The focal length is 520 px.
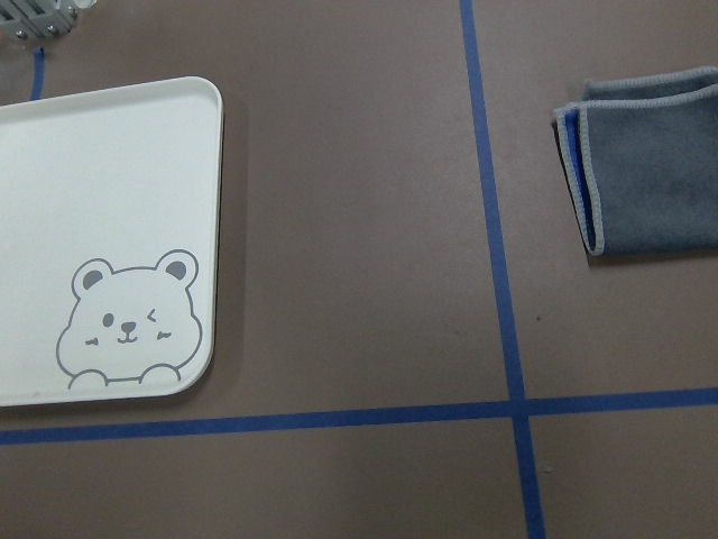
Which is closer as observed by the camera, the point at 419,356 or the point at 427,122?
the point at 419,356

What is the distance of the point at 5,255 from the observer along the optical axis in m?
0.426

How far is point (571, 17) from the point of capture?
41.4 cm

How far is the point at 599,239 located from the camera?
0.337 metres

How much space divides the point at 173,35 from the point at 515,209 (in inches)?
13.71

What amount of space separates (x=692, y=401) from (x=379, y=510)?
0.661 ft

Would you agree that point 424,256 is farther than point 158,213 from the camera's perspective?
No

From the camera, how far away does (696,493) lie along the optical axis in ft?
0.975

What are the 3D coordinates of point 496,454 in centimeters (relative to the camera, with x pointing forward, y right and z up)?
(32.1, 8.4, -11.5)

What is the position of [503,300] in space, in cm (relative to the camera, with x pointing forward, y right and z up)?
(35.0, 9.6, -2.2)

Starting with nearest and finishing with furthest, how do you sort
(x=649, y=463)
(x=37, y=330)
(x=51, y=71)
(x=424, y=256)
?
(x=649, y=463)
(x=424, y=256)
(x=37, y=330)
(x=51, y=71)

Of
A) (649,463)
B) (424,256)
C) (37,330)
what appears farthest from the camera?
(37,330)

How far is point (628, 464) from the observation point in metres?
0.307

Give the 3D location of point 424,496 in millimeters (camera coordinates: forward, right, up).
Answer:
(319, 40, -141)

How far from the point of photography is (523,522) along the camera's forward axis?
1.005ft

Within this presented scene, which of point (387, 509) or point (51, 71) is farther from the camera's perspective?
point (51, 71)

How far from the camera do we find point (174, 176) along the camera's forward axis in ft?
1.394

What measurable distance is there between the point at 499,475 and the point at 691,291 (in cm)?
17.1

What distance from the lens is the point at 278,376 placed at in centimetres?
35.8

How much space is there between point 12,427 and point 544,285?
1.290 feet

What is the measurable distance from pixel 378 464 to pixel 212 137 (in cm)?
28.8

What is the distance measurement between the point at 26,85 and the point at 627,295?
1.787ft

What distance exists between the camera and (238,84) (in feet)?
1.463
